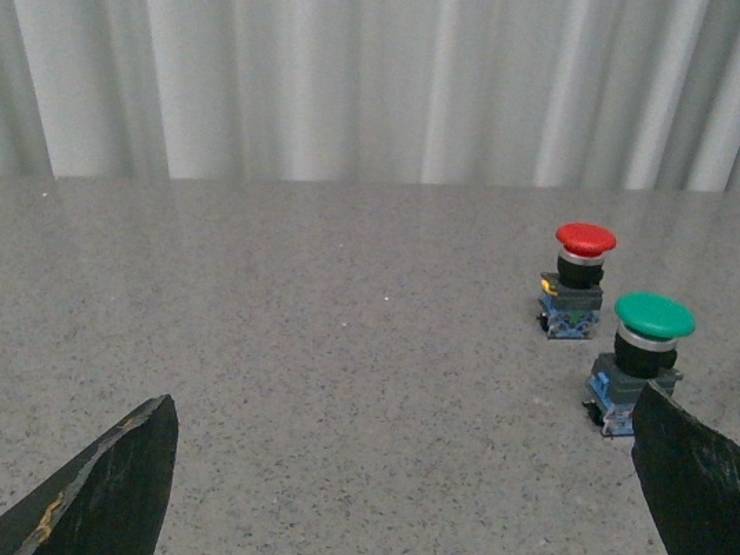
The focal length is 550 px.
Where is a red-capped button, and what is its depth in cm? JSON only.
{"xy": [583, 239], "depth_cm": 35.7}
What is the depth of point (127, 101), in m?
0.671
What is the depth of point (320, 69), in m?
0.634
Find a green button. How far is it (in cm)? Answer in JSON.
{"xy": [650, 315], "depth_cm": 28.0}
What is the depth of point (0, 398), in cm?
32.8
